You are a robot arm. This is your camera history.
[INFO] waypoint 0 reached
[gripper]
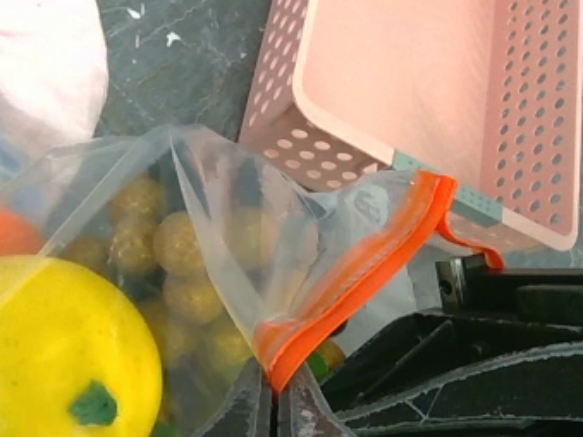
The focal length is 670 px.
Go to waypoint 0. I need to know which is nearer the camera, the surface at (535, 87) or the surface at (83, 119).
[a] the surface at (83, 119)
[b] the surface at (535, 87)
[a]
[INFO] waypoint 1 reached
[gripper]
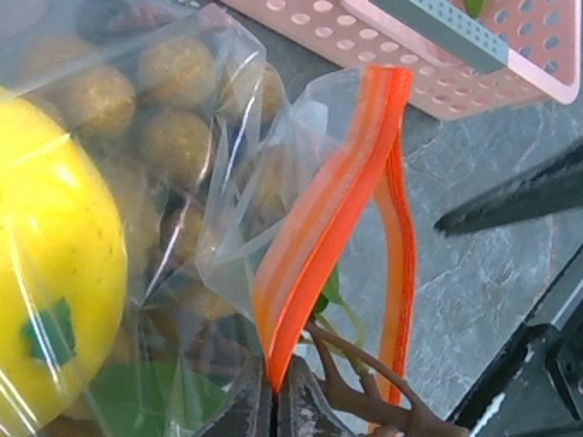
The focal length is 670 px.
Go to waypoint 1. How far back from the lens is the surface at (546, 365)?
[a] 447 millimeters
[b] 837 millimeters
[a]
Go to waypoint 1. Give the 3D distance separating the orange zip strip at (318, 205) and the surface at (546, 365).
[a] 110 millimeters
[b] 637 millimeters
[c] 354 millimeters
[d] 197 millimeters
[c]
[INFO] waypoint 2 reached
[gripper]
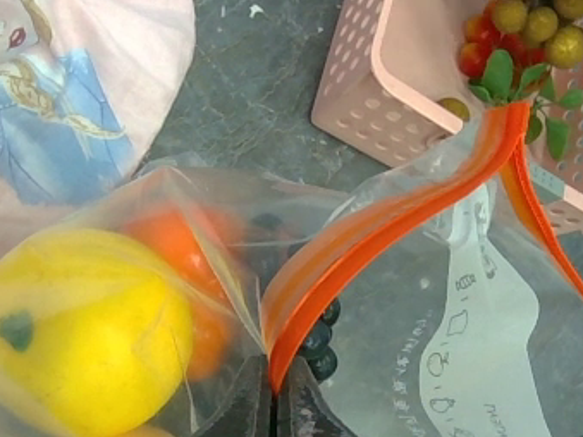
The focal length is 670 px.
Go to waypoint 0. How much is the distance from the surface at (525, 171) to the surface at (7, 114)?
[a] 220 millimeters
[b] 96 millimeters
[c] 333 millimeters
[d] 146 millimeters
[c]
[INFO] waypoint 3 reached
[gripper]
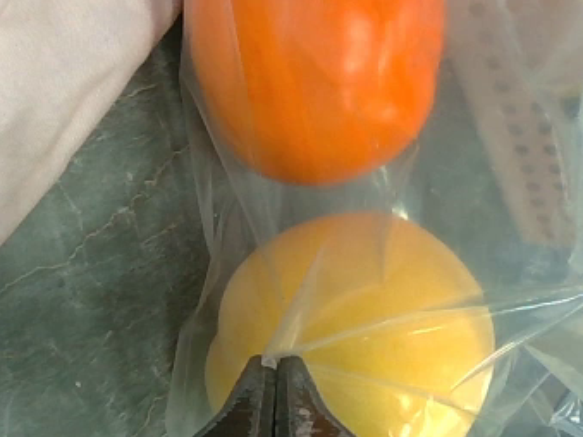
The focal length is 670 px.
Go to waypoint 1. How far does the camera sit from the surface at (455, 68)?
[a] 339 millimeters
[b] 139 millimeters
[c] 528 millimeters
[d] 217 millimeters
[a]
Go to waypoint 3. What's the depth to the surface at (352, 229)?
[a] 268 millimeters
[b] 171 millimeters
[b]
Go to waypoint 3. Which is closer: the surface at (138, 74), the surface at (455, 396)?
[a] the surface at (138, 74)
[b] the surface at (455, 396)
[b]
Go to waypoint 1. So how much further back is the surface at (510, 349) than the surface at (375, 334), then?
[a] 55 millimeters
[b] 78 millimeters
[b]
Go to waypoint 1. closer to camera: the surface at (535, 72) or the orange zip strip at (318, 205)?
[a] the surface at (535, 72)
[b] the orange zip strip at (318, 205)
[b]
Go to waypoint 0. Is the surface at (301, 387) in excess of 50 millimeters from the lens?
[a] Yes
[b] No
[a]
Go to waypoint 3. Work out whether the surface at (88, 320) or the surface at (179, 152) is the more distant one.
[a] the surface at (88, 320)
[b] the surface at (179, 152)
[b]
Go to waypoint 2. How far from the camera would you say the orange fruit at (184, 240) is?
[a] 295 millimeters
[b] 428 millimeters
[a]
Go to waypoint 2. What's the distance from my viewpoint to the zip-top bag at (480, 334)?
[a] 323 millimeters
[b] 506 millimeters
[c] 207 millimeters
[c]
